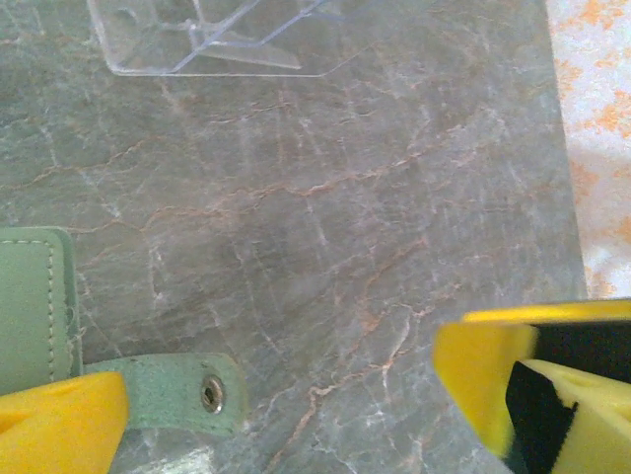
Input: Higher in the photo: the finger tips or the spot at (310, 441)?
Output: The finger tips
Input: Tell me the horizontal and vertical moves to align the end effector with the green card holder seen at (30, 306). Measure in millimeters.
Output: left 78 and up 10
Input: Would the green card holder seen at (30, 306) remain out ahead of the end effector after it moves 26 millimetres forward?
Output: No
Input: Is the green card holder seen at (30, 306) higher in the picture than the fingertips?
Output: Yes
